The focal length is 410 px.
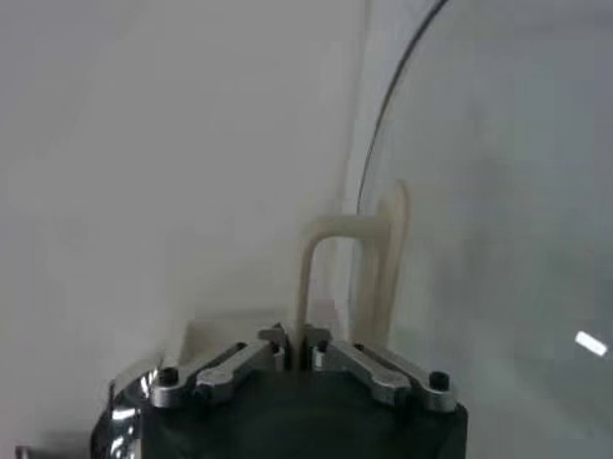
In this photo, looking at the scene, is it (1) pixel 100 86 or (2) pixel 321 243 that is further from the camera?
(2) pixel 321 243

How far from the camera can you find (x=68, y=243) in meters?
0.512

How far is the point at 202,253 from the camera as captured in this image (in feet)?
1.762

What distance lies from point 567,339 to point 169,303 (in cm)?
49.9

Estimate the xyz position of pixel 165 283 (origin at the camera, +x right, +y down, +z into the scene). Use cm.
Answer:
(-19.3, 7.4, 54.8)

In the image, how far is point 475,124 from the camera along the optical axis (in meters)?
0.224

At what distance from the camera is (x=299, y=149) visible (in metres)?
0.498

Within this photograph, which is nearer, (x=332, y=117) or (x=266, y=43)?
(x=266, y=43)

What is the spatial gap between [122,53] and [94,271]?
11.01 inches

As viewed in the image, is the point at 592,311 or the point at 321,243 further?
the point at 321,243

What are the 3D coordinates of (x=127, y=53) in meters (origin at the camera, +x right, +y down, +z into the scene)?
(-0.197, -0.195, 0.438)

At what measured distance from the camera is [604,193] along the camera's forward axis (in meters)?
0.145

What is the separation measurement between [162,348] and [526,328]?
0.472m

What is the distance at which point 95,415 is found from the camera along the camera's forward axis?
0.621m

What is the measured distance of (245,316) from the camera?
579 mm

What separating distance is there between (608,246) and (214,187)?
0.425 meters

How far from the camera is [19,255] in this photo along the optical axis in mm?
509
